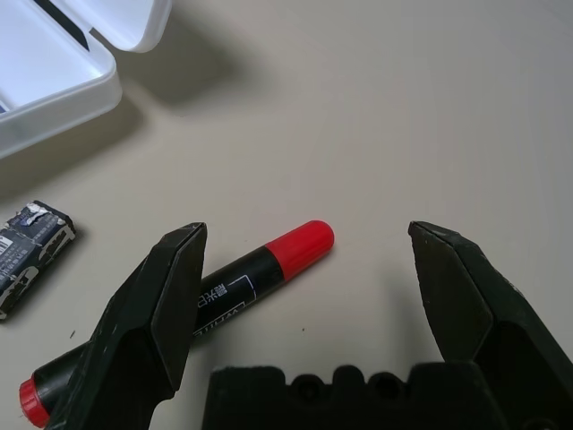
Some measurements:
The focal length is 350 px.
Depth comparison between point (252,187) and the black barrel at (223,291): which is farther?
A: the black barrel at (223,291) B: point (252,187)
B: point (252,187)
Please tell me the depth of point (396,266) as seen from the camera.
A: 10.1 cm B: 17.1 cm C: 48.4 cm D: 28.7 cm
B: 17.1 cm
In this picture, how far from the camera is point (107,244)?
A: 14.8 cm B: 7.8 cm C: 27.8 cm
A: 14.8 cm
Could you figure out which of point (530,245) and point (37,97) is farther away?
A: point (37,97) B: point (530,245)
B: point (530,245)
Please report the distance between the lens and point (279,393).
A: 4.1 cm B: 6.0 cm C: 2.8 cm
B: 6.0 cm
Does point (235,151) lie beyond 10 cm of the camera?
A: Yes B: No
A: Yes
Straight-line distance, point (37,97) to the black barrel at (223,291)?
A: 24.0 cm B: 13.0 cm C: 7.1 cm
B: 13.0 cm
